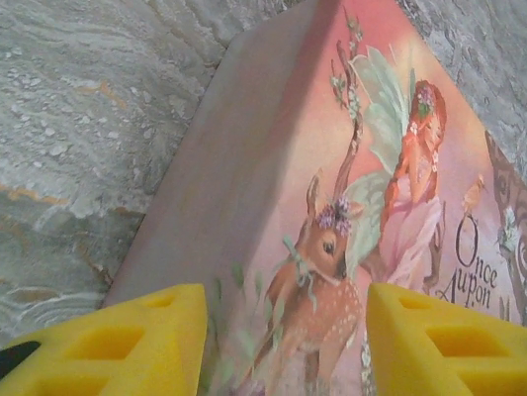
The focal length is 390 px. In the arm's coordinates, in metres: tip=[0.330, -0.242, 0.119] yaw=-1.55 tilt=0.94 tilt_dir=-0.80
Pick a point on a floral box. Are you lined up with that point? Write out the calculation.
Floral box: at (336, 168)
Going straight down, the gripper lands at: (231, 290)
Offset right in the picture ≈ 0.038 m
Offset up in the picture ≈ 0.036 m
Picture right, in the arm's axes = (cos(yaw), sin(yaw)) = (cos(-1.55), sin(-1.55)) = (0.021, -1.000)
Picture up, in the arm's axes = (-sin(yaw), cos(yaw)) = (1.000, 0.021)
Move = offset right * picture right + offset up * picture up = 0.038 * (0.021, -1.000) + 0.036 * (1.000, 0.021) = (0.037, -0.037) m
Goal = tip + move = (0.330, -0.242) + (0.037, -0.037) = (0.367, -0.279) m
Distance to move = sqrt(0.037^2 + (-0.037)^2) = 0.052 m
Lined up (within 0.02 m)? 0.052 >= 0.02, so no
